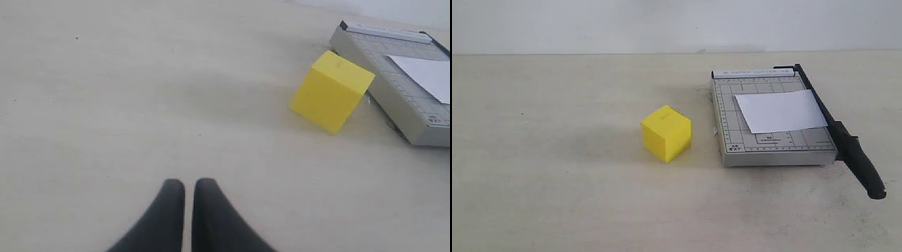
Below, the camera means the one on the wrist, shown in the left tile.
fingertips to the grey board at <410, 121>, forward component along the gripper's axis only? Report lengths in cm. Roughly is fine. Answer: Around 33cm to go.
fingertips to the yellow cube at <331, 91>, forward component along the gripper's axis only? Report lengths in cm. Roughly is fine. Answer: Around 30cm to go.
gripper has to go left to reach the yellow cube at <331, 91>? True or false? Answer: False.
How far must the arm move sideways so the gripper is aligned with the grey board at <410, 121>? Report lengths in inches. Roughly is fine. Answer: Close to 10in to the right.
